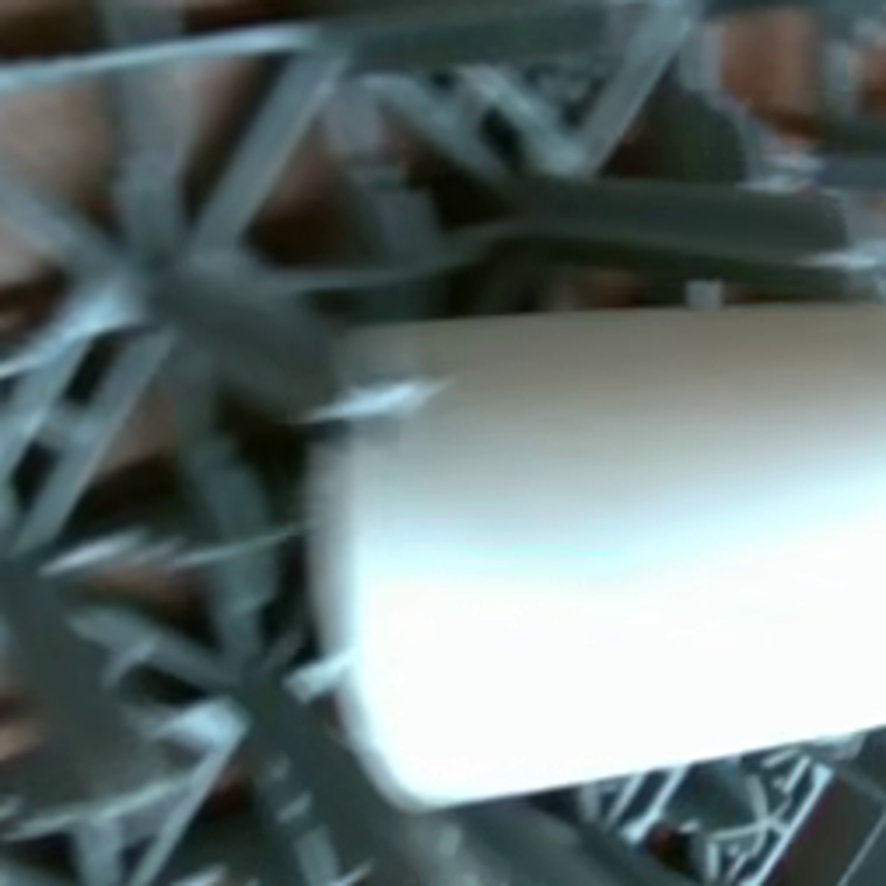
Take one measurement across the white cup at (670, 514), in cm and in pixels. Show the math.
True span ≈ 6.1 cm
Endpoints: (648, 312), (697, 758)
Span in the image = √((697 − 648)² + (758 − 312)²) = 449 px
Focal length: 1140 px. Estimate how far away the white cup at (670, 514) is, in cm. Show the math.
Depth = focal length × true span / span in the image = 1140 × 6.1 / 449 = 15.5 cm
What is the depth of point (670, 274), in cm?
18.9
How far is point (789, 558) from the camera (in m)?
0.142
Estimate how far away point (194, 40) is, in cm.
16.9
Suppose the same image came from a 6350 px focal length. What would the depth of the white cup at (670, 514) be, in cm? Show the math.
Depth = focal length × true span / span in the image = 6350 × 6.1 / 449 = 86.3 cm
